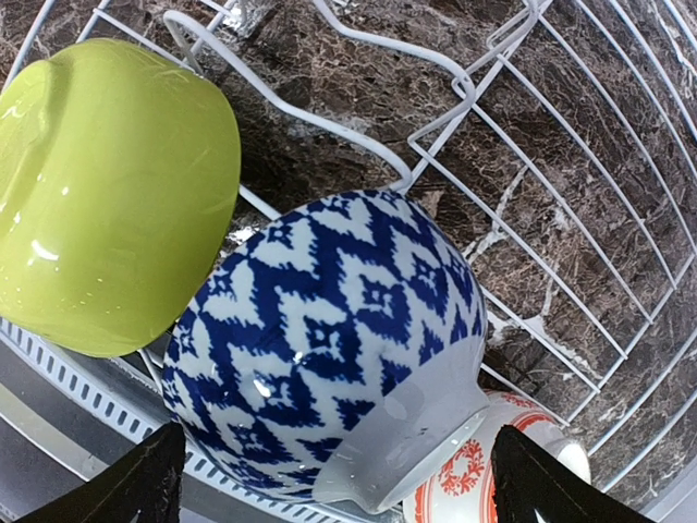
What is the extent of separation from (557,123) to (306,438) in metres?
0.192

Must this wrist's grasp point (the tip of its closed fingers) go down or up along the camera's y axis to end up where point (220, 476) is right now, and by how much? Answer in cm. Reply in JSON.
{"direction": "down", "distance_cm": 10.6}

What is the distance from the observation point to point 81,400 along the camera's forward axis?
212mm

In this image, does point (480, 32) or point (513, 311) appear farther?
point (513, 311)

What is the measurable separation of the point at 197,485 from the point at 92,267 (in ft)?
0.786

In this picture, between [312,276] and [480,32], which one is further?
[480,32]

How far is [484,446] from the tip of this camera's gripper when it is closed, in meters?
0.090

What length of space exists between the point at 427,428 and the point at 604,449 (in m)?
0.308

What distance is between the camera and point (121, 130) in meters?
0.072

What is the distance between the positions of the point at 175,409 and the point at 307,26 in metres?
0.166

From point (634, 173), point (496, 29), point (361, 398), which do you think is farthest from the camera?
point (634, 173)

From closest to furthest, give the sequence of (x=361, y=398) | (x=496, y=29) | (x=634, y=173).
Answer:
(x=361, y=398) → (x=496, y=29) → (x=634, y=173)

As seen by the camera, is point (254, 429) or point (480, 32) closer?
point (254, 429)

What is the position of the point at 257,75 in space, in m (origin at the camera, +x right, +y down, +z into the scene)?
(-0.038, -0.088, 0.159)

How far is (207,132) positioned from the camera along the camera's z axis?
9.4cm

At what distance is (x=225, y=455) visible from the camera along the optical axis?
3.19 inches

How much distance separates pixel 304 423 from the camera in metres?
0.074

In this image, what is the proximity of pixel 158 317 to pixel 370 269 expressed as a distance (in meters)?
0.060

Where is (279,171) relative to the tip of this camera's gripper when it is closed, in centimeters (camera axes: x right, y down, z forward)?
(-2.9, -9.5, 8.0)

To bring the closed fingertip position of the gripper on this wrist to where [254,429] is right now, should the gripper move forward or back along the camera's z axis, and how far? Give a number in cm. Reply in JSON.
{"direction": "back", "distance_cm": 1.8}

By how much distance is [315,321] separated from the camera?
74 mm

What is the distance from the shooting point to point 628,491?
28.2 cm

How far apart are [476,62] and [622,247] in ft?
0.483

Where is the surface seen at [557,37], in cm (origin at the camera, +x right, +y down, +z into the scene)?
(11.8, -12.1, 15.2)

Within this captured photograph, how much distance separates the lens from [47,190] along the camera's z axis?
0.219 ft

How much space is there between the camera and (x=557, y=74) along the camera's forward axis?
0.159 m

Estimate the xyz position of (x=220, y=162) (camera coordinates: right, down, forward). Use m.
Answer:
(-0.033, -0.027, 0.097)
